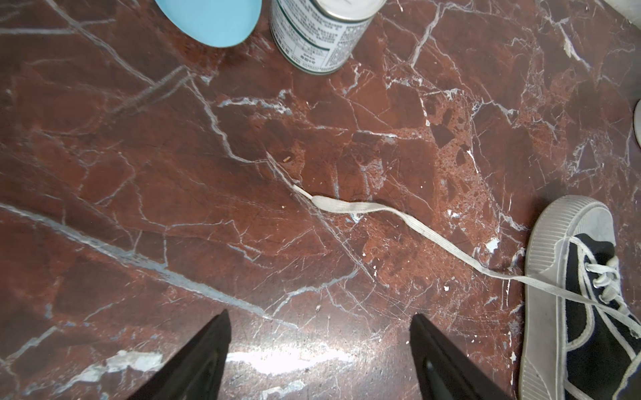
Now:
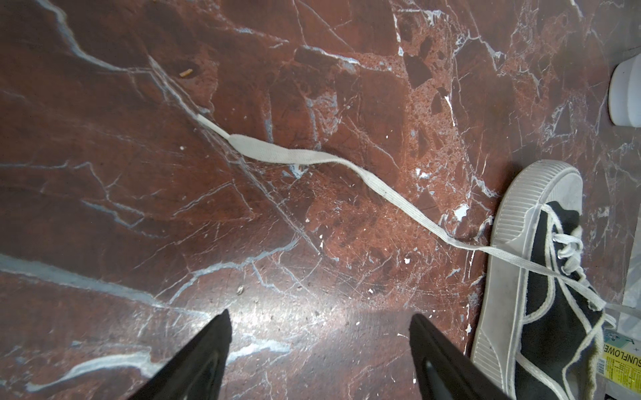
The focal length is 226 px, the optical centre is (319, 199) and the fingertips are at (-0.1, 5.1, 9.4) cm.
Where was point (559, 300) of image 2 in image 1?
[599, 327]
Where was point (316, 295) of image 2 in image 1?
[373, 315]
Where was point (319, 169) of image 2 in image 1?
[371, 215]
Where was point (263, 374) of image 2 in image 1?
[335, 380]
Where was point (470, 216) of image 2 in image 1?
[502, 248]
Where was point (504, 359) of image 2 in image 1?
[553, 387]
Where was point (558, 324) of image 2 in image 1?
[601, 351]
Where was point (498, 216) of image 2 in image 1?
[529, 248]
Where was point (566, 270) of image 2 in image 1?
[604, 299]
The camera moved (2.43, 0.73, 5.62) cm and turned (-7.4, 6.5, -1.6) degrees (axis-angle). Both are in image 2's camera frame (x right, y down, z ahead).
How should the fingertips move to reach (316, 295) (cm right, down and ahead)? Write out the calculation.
In image 1: (373, 315)
Lens distortion: small
Without the rotation = (373, 315) rotated by (7.4, -6.5, 1.6) degrees = (342, 279)
Shift in x = 342 - 316 = 26 px
Pixels from centre = 342 - 319 = 23 px
Depth = (focal length * move right - pixels from centre * move ahead) / shift = (226 * 2.43 - 23 * 5.62) / 26 = (549.18 - 129.26) / 26 = 419.92 / 26 = 16.2 cm
Right of the camera ~ -0.2 cm
Down from the camera ~ 6.5 cm
From the fingertips = (right, down, depth) - fingertips = (-0.2, 6.5, 16.2) - (-0.1, 5.1, 9.4) = (-0.1, 1.4, 6.8) cm
Would closing now pinch that exact spot? no
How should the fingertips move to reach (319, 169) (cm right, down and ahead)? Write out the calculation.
In image 1: (371, 215)
Lens distortion: small
Without the rotation = (371, 215) rotated by (7.4, -6.5, 1.6) degrees = (344, 187)
Shift in x = 344 - 319 = 25 px
Pixels from centre = 344 - 319 = 25 px
Depth = (focal length * move right - pixels from centre * move ahead) / shift = (226 * 2.43 - 25 * 5.62) / 25 = (549.18 - 140.5) / 25 = 408.68 / 25 = 16.3 cm
Right of the camera ~ 0.1 cm
Down from the camera ~ -2.0 cm
From the fingertips = (right, down, depth) - fingertips = (0.1, -2.0, 16.3) - (-0.1, 5.1, 9.4) = (0.2, -7.1, 6.9) cm
Would closing now pinch that exact spot? no
